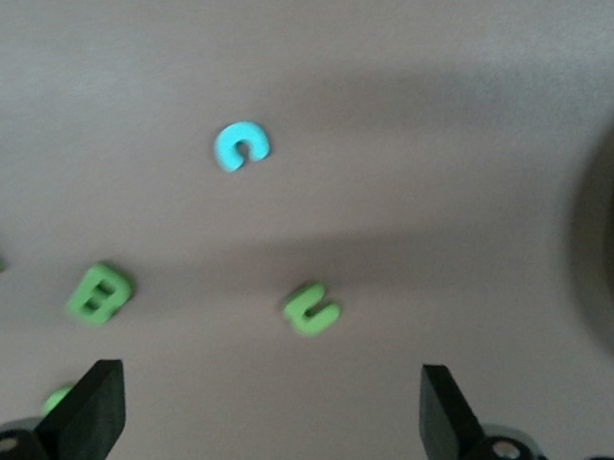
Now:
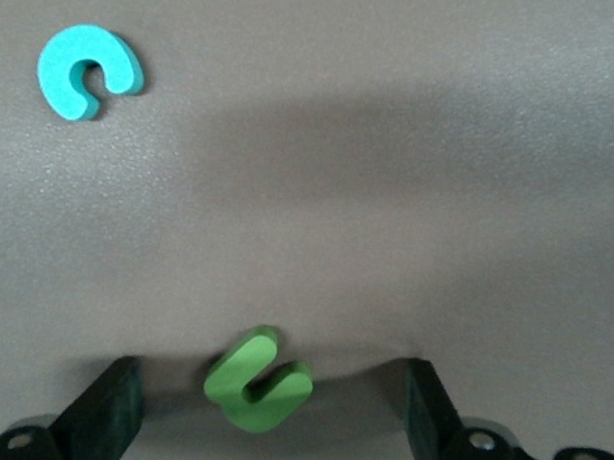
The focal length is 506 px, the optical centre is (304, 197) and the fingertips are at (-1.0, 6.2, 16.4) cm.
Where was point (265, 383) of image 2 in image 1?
[314, 312]
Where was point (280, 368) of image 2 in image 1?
[321, 304]
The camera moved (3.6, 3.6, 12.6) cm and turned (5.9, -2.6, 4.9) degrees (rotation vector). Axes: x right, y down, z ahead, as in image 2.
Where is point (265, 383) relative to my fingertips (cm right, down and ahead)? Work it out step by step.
Same point in image 1: (314, 312)
Lens distortion: small
Corrected for the turn = (314, 312) rotated by (-5.9, 2.6, -4.9) degrees = (350, 366)
Disparity in x = 350 - 265 = 85 px
Pixels from centre = 350 - 304 = 46 px
Depth = (focal length * move right - pixels from centre * move ahead) / disparity = (506 * 3.6 - 46 * 12.6) / 85 = (1821.6 - 579.6) / 85 = 1242 / 85 = 14.6 cm
Right of the camera = (x - centre x) * depth / focal length = (265 - 304) * 14.6 / 506 = -1.1 cm
Down from the camera = (y - centre y) * depth / focal length = (383 - 197) * 14.6 / 506 = 5.4 cm
Offset = (right, down, depth) - fingertips = (-1.1, 5.4, 14.6) - (-1.0, 6.2, 16.4) = (-0.1, -0.8, -1.8) cm
Would the fingertips close on that exact spot? maybe
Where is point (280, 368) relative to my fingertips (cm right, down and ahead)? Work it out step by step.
Same point in image 1: (321, 304)
Lens distortion: small
Corrected for the turn = (321, 304) rotated by (-5.9, 2.6, -4.9) degrees = (356, 357)
Disparity in x = 356 - 280 = 76 px
Pixels from centre = 356 - 304 = 52 px
Depth = (focal length * move right - pixels from centre * move ahead) / disparity = (506 * 3.6 - 52 * 12.6) / 76 = (1821.6 - 655.2) / 76 = 1166.4 / 76 = 15.3 cm
Right of the camera = (x - centre x) * depth / focal length = (280 - 304) * 15.3 / 506 = -0.7 cm
Down from the camera = (y - centre y) * depth / focal length = (368 - 197) * 15.3 / 506 = 5.2 cm
Offset = (right, down, depth) - fingertips = (-0.7, 5.2, 15.3) - (-1.0, 6.2, 16.4) = (0.3, -1.0, -1.1) cm
Would the fingertips close on that exact spot? maybe
